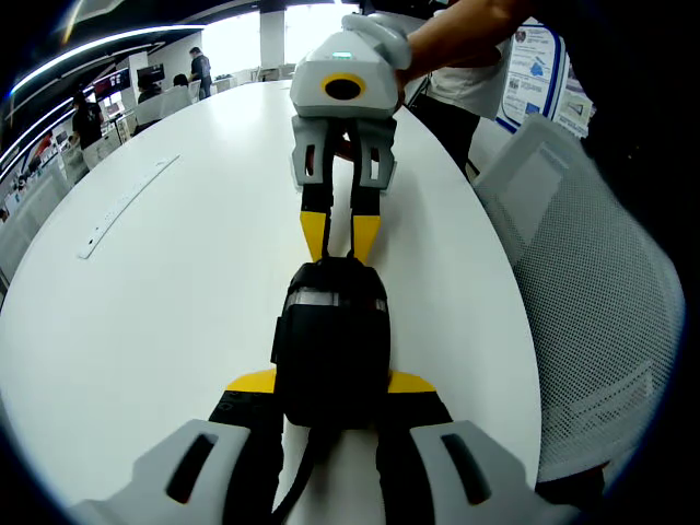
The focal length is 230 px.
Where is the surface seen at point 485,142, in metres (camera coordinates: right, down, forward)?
(1.283, -1.102, 1.588)

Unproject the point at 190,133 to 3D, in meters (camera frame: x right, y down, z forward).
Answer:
(-0.420, -0.358, 0.455)

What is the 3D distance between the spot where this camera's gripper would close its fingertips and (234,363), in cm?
8.9

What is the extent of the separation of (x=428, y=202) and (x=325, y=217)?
171 millimetres

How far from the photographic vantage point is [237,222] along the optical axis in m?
0.234

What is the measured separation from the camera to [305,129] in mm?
167

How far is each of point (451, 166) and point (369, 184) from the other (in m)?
0.296

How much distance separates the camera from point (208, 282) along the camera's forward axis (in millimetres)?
184

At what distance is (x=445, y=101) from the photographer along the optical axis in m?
0.671

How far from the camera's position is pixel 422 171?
344mm

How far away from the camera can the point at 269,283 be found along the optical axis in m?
0.189

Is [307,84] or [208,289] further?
[208,289]

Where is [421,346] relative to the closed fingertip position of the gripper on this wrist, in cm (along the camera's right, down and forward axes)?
(5.7, 0.5, 4.8)

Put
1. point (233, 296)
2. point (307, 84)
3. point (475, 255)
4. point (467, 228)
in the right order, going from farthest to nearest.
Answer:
1. point (467, 228)
2. point (475, 255)
3. point (233, 296)
4. point (307, 84)

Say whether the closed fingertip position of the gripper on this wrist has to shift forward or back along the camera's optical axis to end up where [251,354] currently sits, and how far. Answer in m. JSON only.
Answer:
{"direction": "forward", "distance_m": 0.034}

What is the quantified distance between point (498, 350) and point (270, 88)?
4.621 feet

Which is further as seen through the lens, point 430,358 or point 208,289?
point 208,289

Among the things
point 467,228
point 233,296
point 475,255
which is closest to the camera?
point 233,296

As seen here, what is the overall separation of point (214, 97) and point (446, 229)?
1.363 m

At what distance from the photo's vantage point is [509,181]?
311 millimetres

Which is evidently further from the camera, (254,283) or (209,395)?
(254,283)

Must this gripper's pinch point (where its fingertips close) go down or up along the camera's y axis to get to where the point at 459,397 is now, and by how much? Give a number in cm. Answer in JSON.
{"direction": "down", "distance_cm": 4.2}

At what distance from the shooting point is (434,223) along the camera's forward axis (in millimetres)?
258

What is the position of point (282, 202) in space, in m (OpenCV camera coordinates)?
(-0.072, -0.072, 0.259)

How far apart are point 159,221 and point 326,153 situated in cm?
24.0

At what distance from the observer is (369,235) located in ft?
0.595

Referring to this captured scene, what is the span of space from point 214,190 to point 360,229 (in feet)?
0.739
